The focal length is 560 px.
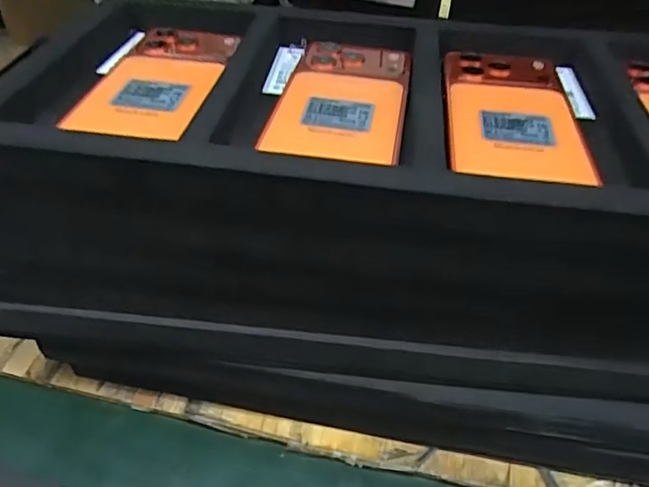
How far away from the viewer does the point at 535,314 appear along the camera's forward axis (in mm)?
342

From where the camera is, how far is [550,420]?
13.81 inches

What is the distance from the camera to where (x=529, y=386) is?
34.7cm

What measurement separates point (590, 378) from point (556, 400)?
24 millimetres

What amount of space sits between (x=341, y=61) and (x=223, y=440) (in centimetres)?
27.4

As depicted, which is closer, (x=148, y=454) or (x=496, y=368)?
(x=496, y=368)

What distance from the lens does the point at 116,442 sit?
0.391m

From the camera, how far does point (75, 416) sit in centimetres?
39.9

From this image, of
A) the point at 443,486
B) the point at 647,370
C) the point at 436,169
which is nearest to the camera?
the point at 436,169

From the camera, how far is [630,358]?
1.111ft

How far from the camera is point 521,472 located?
386 mm

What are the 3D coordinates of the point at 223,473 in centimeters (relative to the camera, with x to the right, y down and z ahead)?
(-6.9, 15.7, 37.6)

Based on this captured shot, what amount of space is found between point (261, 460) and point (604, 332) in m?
0.238

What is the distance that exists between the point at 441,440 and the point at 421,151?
0.204 meters

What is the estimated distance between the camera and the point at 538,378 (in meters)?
0.347

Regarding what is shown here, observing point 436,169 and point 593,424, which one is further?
point 593,424

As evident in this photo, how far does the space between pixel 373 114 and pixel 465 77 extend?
82 millimetres

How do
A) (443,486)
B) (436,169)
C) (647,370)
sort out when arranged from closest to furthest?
(436,169) < (647,370) < (443,486)

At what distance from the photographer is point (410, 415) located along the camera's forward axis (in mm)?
379

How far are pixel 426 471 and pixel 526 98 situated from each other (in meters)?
0.255

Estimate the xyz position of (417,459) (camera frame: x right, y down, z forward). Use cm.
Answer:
(6.5, 15.0, 38.8)

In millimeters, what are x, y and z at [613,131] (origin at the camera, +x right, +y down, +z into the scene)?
(167, -65, 324)

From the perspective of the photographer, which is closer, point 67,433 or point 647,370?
point 647,370
